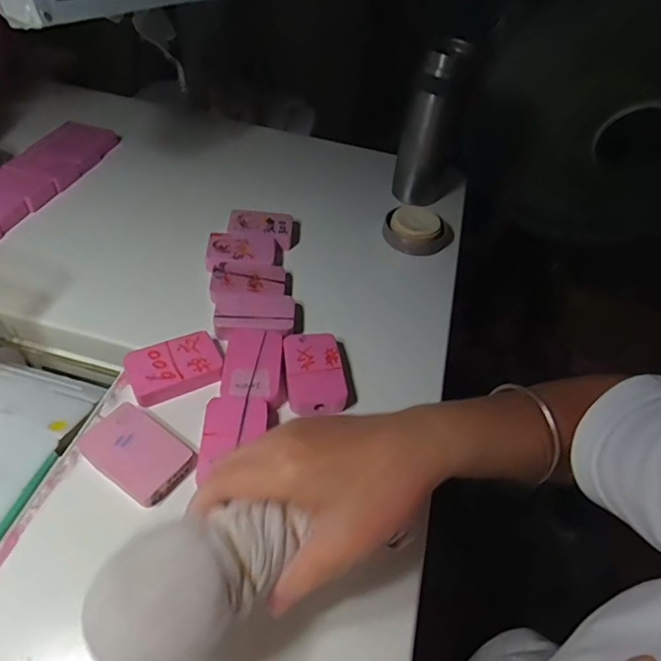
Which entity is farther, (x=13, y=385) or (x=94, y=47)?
(x=94, y=47)

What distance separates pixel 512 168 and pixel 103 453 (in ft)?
2.77

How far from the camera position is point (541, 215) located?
99.8 centimetres

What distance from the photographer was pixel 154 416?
0.37 metres

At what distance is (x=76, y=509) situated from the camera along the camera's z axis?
1.078ft

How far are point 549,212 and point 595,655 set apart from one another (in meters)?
0.91

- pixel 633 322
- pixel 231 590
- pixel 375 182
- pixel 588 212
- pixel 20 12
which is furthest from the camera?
pixel 633 322

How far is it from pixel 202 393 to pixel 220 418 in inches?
1.20

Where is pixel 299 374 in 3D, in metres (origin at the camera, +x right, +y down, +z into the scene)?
(-0.026, 0.036, 0.399)

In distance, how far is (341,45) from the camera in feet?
4.08

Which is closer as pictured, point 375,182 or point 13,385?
point 13,385

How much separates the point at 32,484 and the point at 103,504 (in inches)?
1.87

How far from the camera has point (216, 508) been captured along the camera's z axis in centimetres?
26.3

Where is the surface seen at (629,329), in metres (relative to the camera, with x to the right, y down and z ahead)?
(0.812, -0.003, 1.318)

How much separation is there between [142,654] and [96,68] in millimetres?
932

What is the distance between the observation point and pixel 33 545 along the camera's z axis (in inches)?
12.32

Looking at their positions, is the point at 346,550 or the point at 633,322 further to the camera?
the point at 633,322

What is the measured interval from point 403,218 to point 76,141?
1.345ft

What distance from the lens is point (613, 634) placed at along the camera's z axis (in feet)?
0.71

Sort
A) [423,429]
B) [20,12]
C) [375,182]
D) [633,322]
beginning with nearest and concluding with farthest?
[423,429] < [20,12] < [375,182] < [633,322]

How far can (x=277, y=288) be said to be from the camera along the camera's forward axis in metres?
0.47

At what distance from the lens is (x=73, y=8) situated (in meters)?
0.37

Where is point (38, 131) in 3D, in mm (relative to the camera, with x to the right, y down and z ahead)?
(-389, -265, 647)
